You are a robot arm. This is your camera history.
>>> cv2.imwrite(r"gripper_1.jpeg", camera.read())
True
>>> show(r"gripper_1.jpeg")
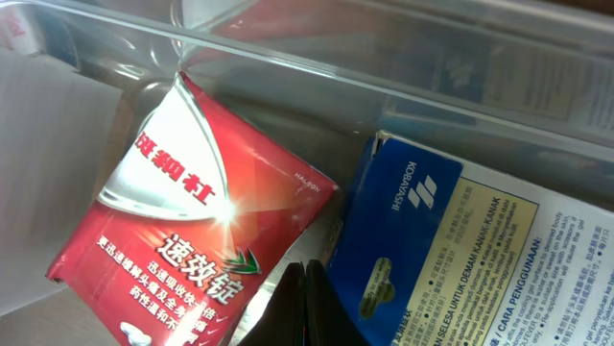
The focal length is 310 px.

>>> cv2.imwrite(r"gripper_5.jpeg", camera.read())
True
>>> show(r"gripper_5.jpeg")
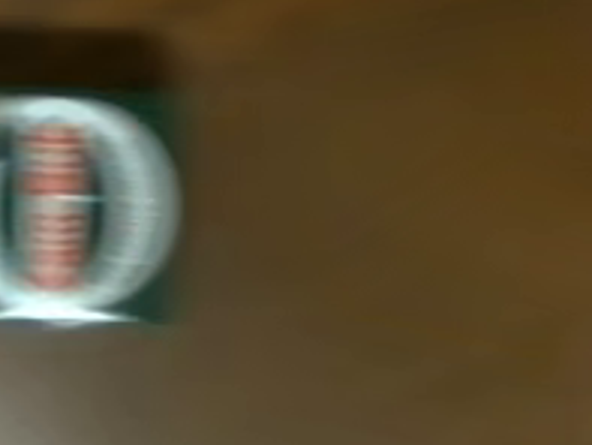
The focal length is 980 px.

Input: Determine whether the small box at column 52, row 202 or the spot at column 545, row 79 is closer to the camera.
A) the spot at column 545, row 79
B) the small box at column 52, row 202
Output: B)
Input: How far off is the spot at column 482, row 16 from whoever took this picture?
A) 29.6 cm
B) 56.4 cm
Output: A)
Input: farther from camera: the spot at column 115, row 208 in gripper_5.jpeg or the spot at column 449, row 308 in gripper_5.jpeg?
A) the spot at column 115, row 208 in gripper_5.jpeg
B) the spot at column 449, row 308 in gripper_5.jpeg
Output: B)
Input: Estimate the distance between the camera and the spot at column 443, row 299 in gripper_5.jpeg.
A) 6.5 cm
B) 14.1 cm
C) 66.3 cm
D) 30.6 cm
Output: D)
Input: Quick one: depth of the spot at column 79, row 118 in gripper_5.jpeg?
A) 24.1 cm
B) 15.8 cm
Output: A)
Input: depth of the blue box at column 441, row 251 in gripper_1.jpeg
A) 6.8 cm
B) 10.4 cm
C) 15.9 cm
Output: B)
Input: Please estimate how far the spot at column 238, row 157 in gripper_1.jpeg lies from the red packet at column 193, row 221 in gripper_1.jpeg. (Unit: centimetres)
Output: 2.5 cm.
